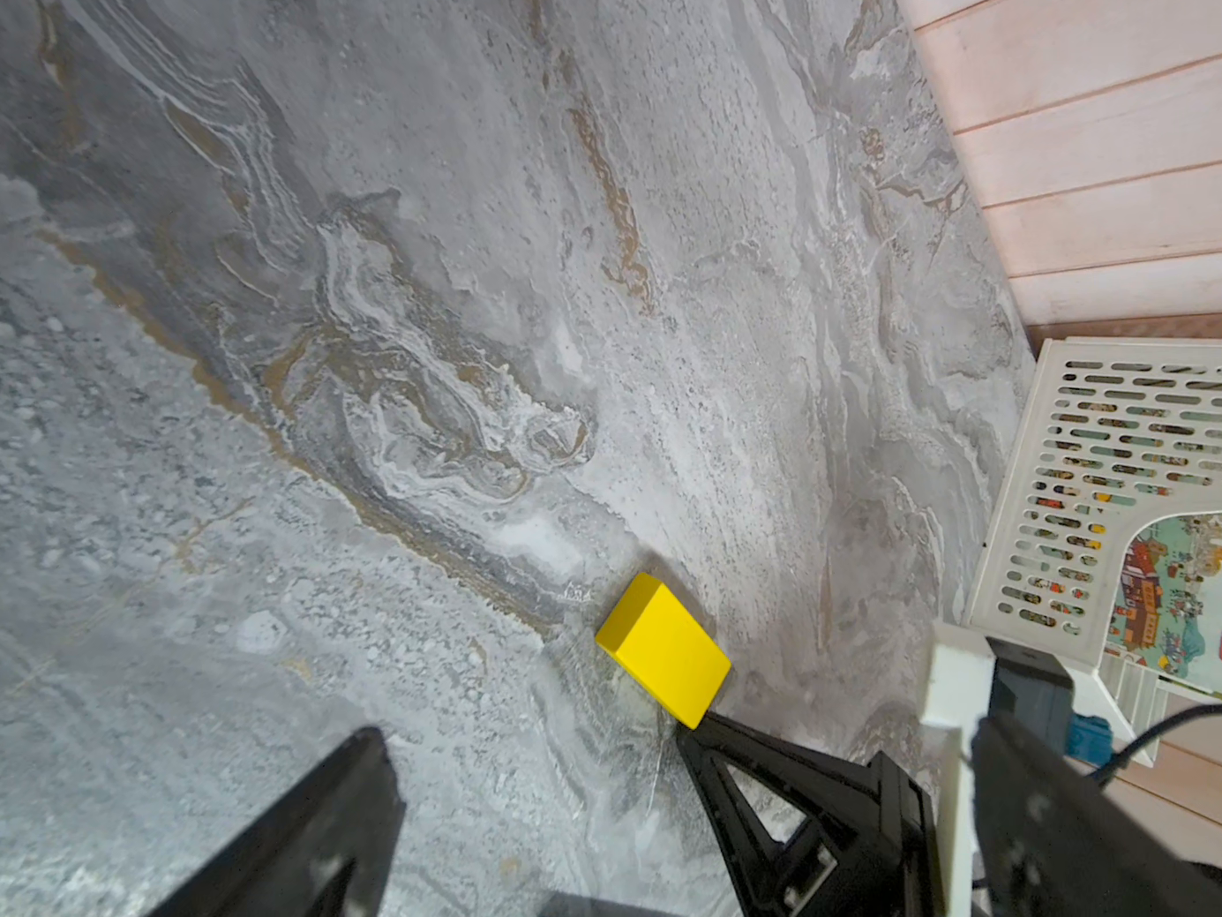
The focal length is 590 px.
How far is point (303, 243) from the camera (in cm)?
15.2
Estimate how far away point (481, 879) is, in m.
0.201
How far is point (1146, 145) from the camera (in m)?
0.361
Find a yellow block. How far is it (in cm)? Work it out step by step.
Location: (655, 639)
Opposite edges: (638, 680), (695, 620)
Apparent size = sqrt((695 - 638)**2 + (680 - 620)**2) = 83 px
Actual size ~ 3.0 cm
Distance from the camera = focal length * actual size / apparent size = 590 * 3.0 / 83 = 21.3 cm
